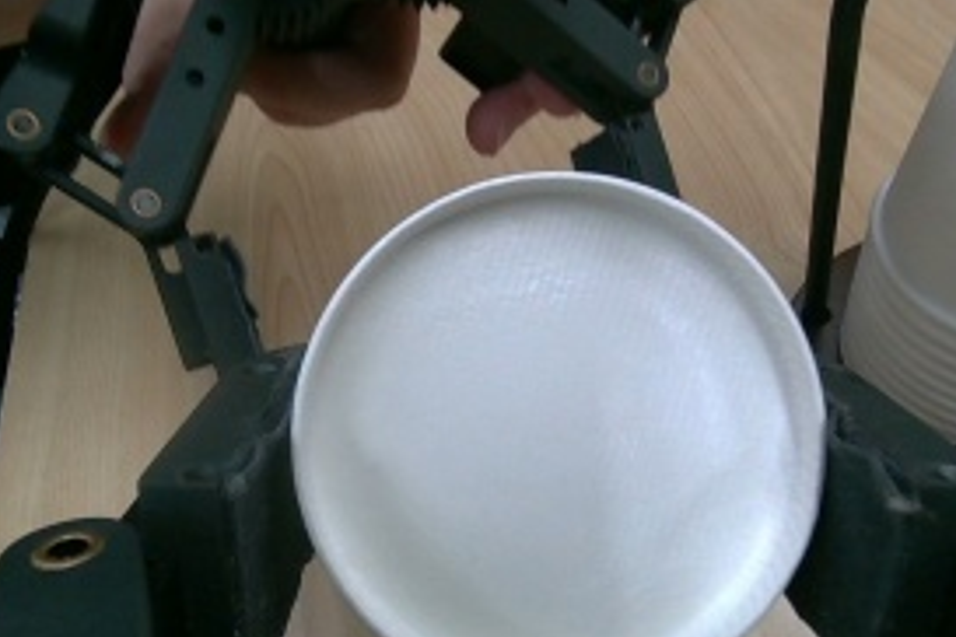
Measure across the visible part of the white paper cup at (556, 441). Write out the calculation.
Real span ≈ 5.5 cm
Endpoints: (295, 441), (821, 441)
Apparent span = 821 − 295 = 526 px
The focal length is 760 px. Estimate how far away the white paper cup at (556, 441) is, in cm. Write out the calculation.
Distance = focal length × real span / apparent span = 760 × 5.5 / 526 = 7.9 cm
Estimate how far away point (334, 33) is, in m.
0.183
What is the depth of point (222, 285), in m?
0.138
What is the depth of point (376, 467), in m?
0.083
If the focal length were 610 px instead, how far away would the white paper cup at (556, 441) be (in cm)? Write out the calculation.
Distance = focal length × real span / apparent span = 610 × 5.5 / 526 = 6.4 cm
